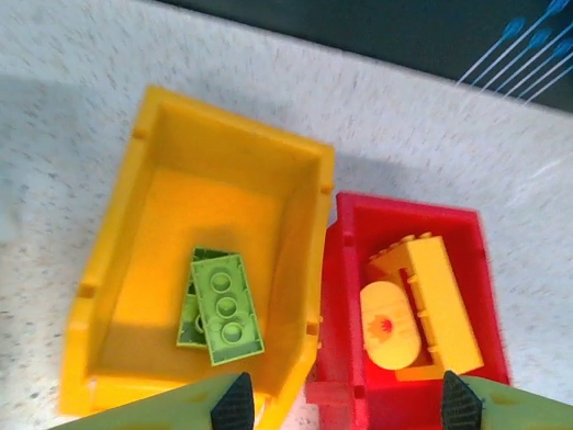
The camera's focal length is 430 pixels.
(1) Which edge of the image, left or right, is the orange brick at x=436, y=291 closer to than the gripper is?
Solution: right
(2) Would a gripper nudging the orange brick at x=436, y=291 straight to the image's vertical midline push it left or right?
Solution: left
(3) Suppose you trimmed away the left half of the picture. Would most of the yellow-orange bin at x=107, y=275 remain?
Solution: no
